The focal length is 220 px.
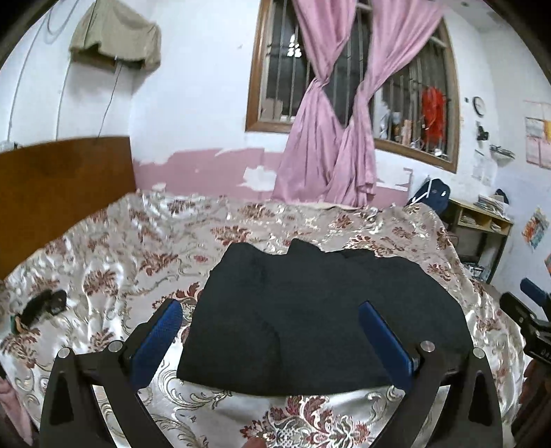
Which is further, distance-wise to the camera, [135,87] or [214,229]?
[135,87]

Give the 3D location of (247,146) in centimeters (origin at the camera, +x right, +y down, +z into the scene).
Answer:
(-17.9, -51.2, 135.4)

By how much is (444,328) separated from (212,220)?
91.0 cm

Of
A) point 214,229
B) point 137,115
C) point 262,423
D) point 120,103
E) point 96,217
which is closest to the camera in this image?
point 262,423

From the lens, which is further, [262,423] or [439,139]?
[439,139]

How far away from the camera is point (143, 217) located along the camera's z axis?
3.379 ft

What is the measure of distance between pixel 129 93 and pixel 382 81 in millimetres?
1861

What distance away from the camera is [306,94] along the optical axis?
124.0cm

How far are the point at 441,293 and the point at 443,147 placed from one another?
170.2 centimetres

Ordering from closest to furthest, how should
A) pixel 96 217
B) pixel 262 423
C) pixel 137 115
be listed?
pixel 262 423 < pixel 96 217 < pixel 137 115

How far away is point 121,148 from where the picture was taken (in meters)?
1.134

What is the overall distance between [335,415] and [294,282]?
24.1 cm

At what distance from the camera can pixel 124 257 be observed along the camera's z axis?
0.650m

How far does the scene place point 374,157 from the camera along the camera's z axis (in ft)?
4.301

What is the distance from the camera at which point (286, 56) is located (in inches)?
47.02

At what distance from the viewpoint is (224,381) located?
226mm

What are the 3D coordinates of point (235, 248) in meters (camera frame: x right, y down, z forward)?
(-0.084, 0.052, 0.445)

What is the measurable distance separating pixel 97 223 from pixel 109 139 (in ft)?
1.940

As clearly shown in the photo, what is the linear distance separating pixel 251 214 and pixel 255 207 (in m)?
0.065

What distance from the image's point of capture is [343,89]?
49.22 inches

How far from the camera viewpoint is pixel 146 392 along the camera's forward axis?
0.205 metres

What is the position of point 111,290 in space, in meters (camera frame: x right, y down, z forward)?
(-0.488, 0.188, 0.475)

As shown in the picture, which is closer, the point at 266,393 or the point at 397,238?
the point at 266,393
